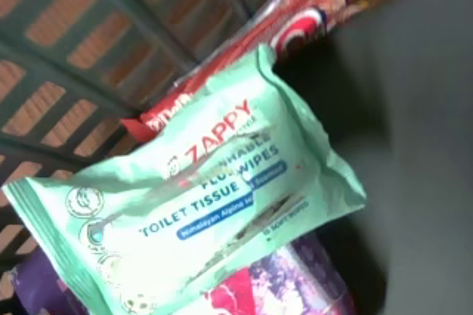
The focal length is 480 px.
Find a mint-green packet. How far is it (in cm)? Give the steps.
Location: (175, 212)
Endpoints: (60, 276), (312, 113)
Span in the image = sqrt((312 - 60)^2 + (276 - 113)^2) = 300 px
Real span ≈ 11.9 cm
Distance = focal length * real span / span in the image = 480 * 11.9 / 300 = 19.0 cm
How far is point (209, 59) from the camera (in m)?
0.232
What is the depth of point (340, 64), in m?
0.259
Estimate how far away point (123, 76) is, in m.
0.203
